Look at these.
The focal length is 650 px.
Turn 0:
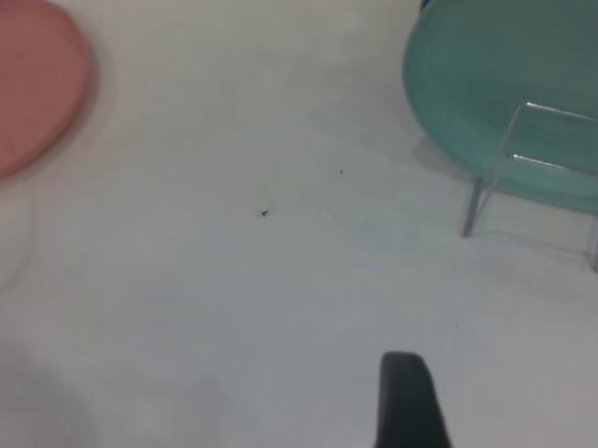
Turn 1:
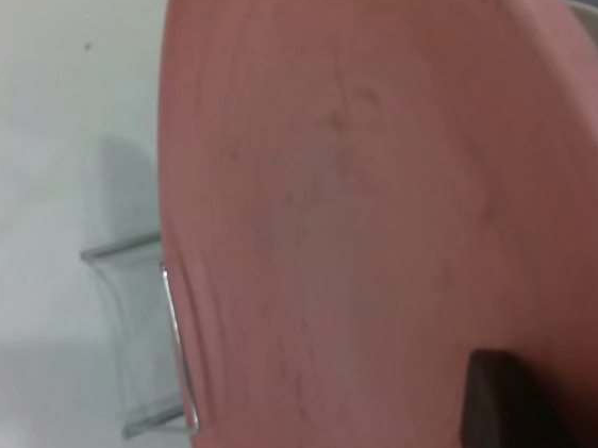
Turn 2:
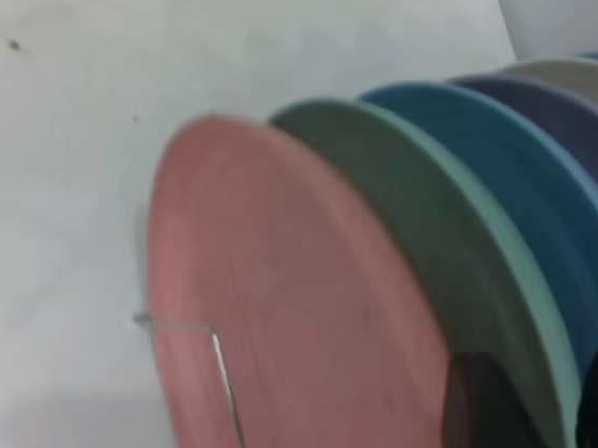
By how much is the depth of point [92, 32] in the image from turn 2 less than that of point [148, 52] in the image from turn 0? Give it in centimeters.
22.8 cm

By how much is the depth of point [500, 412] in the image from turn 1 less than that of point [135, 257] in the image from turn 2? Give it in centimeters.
24.1 cm

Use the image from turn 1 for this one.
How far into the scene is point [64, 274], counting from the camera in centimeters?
About 31.5 cm

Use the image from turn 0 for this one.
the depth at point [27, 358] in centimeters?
About 46.6 cm

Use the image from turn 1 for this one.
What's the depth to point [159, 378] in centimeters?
About 33.0 cm

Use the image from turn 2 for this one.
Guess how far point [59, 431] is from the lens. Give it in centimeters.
About 30.8 cm

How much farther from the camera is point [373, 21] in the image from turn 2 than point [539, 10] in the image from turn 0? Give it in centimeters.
7.9 cm

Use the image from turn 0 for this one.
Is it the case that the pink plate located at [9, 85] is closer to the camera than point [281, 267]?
Nope

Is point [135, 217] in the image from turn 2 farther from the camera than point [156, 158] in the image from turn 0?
Nope

